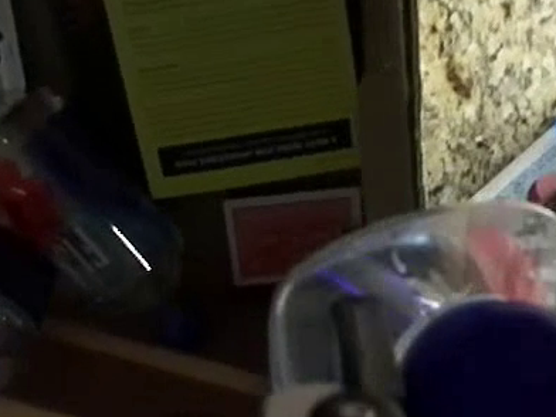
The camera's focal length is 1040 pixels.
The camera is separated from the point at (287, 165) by 66 centimetres.
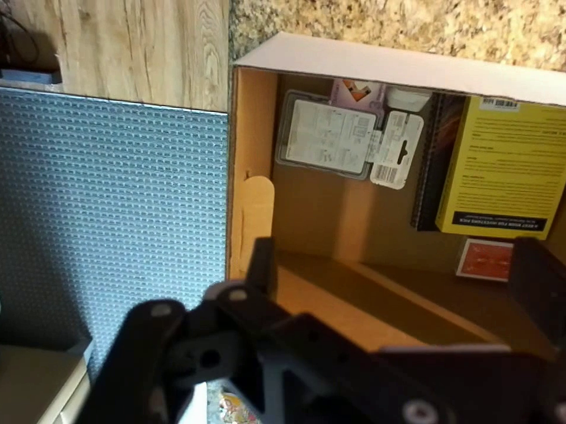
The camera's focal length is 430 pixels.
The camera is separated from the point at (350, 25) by 51 centimetres.
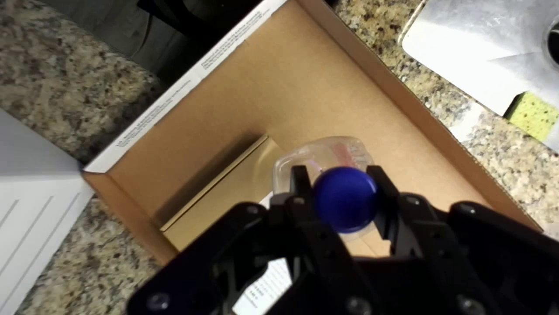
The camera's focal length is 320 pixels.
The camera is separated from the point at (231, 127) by 39 centimetres.
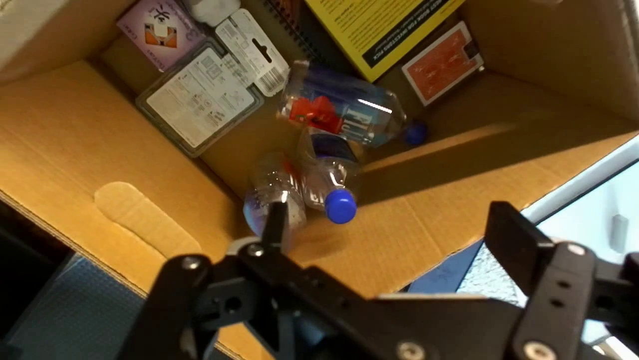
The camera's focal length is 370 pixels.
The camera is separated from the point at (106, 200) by 30 centimetres.
